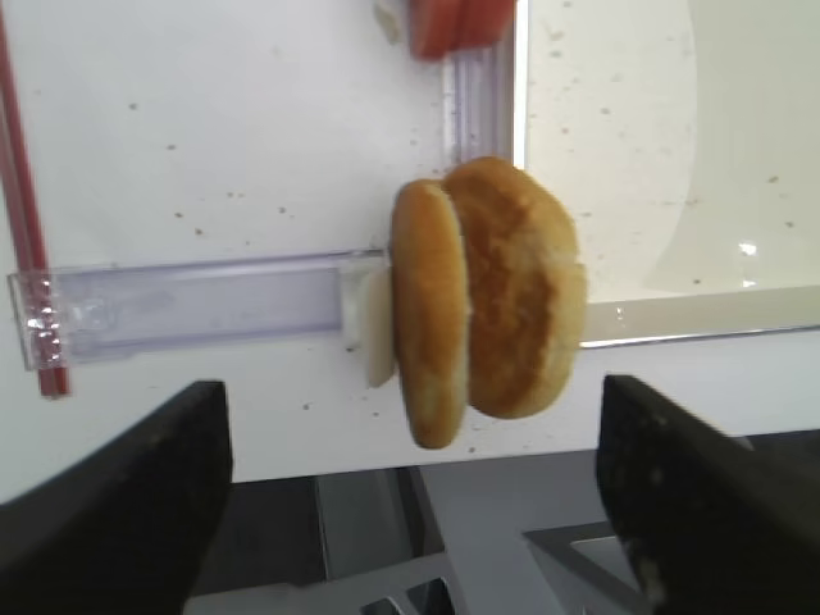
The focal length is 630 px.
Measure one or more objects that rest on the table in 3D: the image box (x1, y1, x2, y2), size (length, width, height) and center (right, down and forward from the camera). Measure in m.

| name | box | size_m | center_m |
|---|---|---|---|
| bread bun | [391, 181, 470, 448] | [0.074, 0.019, 0.091] | [0.002, -0.006, 0.210] |

